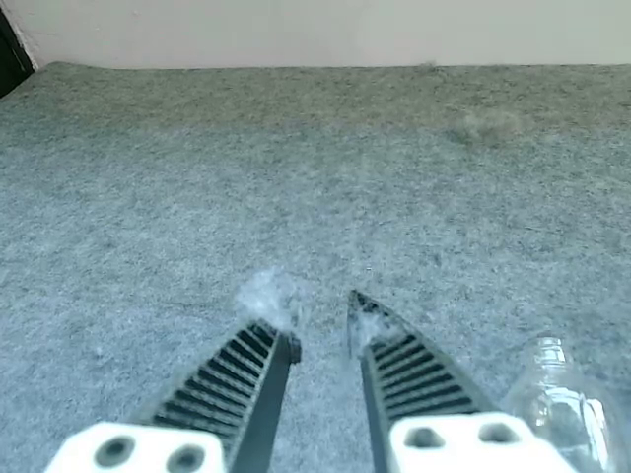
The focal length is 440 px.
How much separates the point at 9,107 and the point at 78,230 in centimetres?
25.6

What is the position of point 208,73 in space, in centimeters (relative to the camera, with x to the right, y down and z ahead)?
(-11.2, -16.9, 46.7)

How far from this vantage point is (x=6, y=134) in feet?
1.40

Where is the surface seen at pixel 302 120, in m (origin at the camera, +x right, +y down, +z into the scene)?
(-0.011, -0.098, 0.381)

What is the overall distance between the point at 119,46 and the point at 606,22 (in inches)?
18.50

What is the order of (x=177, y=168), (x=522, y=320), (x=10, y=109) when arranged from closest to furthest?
(x=522, y=320) → (x=177, y=168) → (x=10, y=109)

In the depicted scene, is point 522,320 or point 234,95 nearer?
point 522,320

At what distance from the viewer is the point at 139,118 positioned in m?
0.42

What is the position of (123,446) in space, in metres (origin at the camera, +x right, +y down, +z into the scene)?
(-0.031, 0.034, 0.072)

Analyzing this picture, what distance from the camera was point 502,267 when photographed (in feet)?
0.81

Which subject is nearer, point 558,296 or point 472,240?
point 558,296

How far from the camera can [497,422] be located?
2.99 inches

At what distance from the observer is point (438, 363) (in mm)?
97

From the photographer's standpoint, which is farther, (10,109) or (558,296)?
(10,109)

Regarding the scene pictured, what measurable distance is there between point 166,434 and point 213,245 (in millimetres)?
220

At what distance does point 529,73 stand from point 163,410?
1.357ft

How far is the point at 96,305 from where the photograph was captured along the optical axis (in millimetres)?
263

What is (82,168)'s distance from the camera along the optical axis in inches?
14.54

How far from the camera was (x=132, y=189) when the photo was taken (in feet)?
1.11

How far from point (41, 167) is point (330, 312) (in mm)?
294

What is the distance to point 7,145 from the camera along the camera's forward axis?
0.41m

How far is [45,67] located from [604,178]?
0.58 m

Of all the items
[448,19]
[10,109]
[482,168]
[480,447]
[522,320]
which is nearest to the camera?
[480,447]
